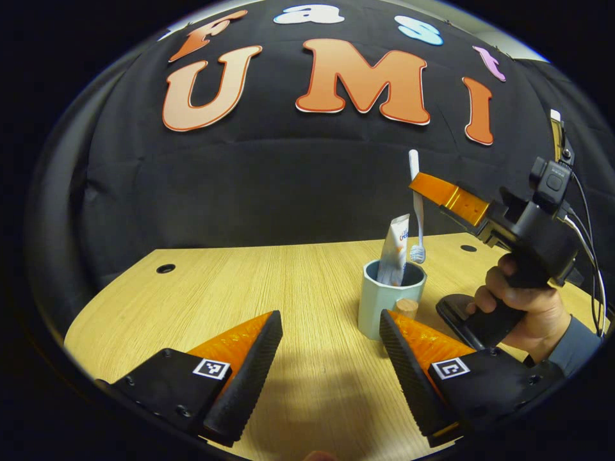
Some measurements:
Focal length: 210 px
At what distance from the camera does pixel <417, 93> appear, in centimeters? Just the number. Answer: 31.0
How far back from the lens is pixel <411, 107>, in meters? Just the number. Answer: 0.325
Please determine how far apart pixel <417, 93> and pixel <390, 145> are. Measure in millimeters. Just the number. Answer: 176
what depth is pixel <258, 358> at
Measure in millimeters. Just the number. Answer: 88
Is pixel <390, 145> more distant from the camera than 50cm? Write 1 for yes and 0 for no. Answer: 0
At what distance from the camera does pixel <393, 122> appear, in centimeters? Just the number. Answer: 34.3
